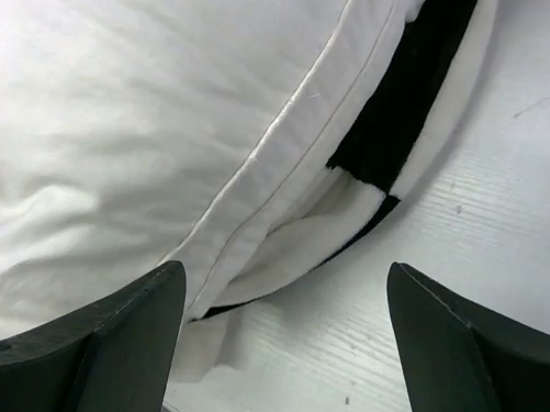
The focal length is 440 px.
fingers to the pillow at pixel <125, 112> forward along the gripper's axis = 64 millimetres
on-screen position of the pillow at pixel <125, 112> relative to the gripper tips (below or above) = Above
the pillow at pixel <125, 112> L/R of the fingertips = Left
